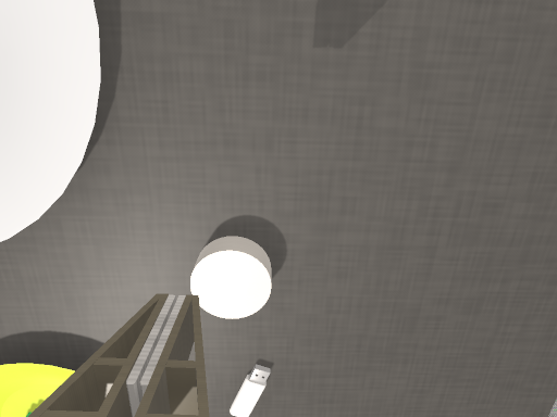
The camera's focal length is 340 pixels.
- point (475, 258) camera range: 226 mm
- point (206, 38) camera range: 175 mm
- the plug near (250, 391) camera range: 255 mm
- point (39, 332) camera range: 240 mm
- the cap near (232, 277) camera range: 205 mm
- point (518, 148) camera range: 199 mm
- farther from camera (point (320, 158) vs point (364, 301)): point (364, 301)
- point (177, 79) z-depth: 181 mm
